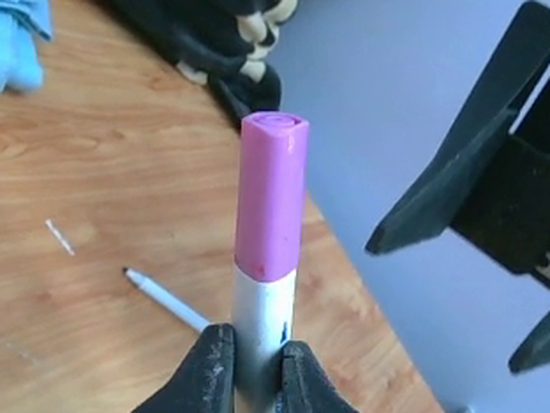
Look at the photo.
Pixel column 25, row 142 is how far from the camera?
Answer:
0.439 meters.
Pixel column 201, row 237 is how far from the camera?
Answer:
0.536 meters.
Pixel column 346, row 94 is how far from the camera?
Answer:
0.768 meters.
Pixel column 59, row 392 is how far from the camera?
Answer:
0.345 meters.
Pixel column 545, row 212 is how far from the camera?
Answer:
0.285 meters.
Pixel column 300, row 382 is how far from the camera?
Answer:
0.113 meters.
